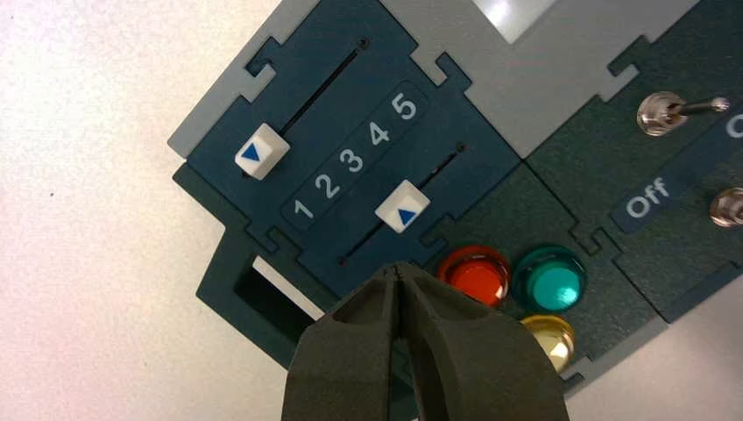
1. If the robot collected items in top-down order as shown in the photo, which of the twin white slider at (261, 151) or the red button at (474, 274) would be collected later?
the red button
2. If a reach ended at the bottom slider at (402, 206) instead of the twin white slider at (261, 151), which way must the arm go to fix it, left or right?
left
3. Which of the twin white slider at (261, 151) or the red button at (474, 274) would a right-to-left scan of the image pass over second?
the twin white slider
